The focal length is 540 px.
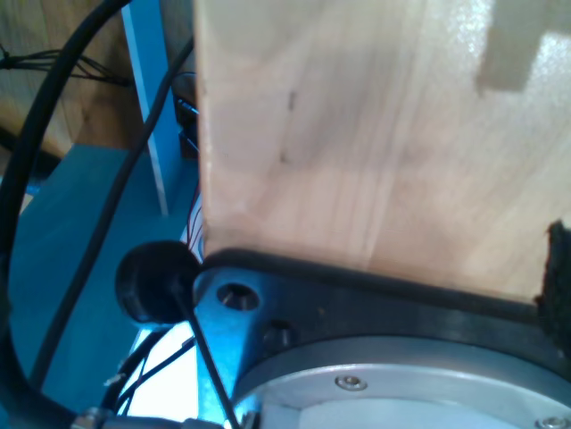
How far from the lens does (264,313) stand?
0.475 feet

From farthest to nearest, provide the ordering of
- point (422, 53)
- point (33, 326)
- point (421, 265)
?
1. point (33, 326)
2. point (421, 265)
3. point (422, 53)

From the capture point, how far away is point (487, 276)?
128 millimetres

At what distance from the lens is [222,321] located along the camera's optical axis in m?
0.151

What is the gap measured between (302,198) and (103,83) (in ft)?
3.366

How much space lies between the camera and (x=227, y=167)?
11.8 centimetres

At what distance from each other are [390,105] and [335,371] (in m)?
0.072

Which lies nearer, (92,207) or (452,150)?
(452,150)

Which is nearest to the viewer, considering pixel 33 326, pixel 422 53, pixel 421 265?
pixel 422 53

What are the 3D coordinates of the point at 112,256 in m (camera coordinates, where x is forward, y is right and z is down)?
(1.010, -0.316, 0.070)

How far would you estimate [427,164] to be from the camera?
0.109 metres

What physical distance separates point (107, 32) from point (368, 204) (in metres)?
0.972

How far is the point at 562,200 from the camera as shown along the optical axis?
0.361 ft

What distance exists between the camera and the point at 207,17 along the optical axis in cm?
9.6

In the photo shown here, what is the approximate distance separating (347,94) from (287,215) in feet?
0.113

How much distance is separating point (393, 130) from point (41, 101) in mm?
217

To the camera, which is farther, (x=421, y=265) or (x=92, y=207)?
(x=92, y=207)

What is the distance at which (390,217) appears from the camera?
0.120 metres

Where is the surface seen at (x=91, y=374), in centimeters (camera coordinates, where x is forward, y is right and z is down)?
(86.2, -30.2, 24.6)

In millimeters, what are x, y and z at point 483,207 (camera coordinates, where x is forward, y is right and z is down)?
(114, 42, -2)

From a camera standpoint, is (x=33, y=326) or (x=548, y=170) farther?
(x=33, y=326)

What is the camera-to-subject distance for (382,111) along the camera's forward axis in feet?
0.337

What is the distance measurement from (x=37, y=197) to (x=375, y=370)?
1.120m
